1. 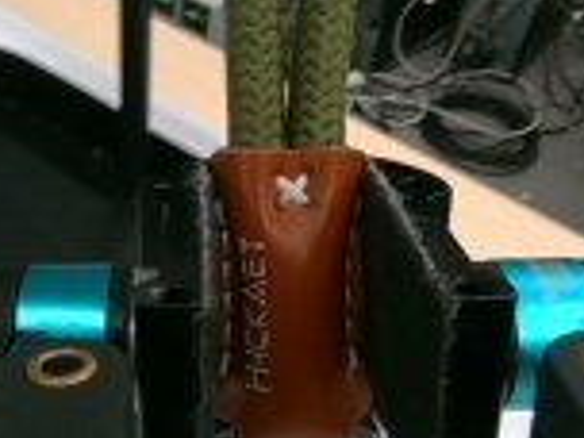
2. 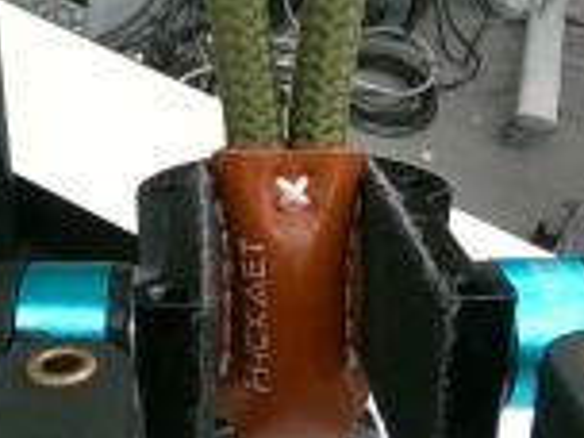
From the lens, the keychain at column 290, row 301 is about 8.7 cm away.
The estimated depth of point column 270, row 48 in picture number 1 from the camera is 8.6 cm.
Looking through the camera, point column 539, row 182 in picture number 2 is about 143.6 cm away.
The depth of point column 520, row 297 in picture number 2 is 7.5 cm.
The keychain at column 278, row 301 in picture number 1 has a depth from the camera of 8.6 cm.
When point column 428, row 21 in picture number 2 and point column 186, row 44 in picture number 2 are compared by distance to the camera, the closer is point column 186, row 44 in picture number 2.
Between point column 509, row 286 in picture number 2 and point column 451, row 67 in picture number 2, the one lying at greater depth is point column 451, row 67 in picture number 2.
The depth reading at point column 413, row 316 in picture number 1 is 7.6 cm.
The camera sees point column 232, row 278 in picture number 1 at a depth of 8.7 cm.
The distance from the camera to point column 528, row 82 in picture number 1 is 175.7 cm.
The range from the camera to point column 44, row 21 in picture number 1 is 48.5 cm.
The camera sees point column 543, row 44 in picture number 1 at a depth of 179.3 cm.
